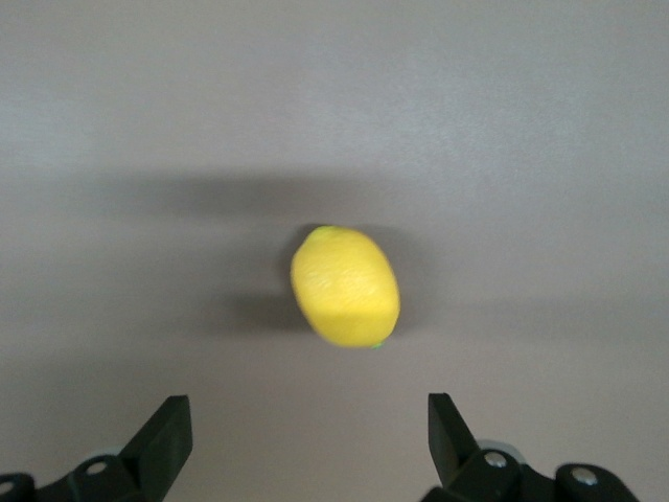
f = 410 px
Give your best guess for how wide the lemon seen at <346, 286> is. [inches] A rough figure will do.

about 3 inches

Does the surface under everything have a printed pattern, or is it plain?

Plain grey, with soft shadows

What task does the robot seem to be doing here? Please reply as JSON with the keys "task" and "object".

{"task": "reaching to pick up", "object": "lemon"}

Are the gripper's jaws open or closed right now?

Open, with nothing between them

